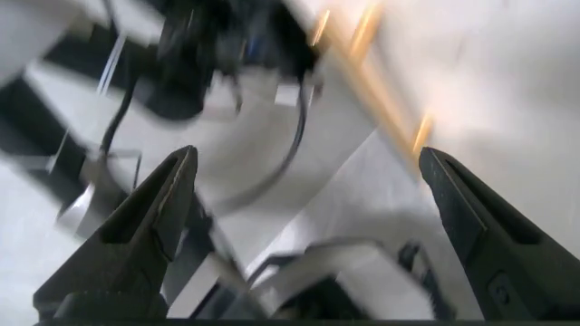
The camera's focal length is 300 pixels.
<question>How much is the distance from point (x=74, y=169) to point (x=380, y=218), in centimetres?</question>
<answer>Just about 70.6 cm.</answer>
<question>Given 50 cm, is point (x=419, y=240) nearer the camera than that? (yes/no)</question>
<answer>No.</answer>
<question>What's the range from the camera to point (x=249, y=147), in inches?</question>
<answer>I'd say 30.7 in.</answer>
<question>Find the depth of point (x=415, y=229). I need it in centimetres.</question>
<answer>The camera is 74.9 cm from point (x=415, y=229).</answer>
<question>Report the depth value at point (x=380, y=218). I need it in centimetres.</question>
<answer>Its depth is about 82.2 cm.</answer>
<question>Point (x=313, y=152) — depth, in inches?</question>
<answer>35.2 in.</answer>
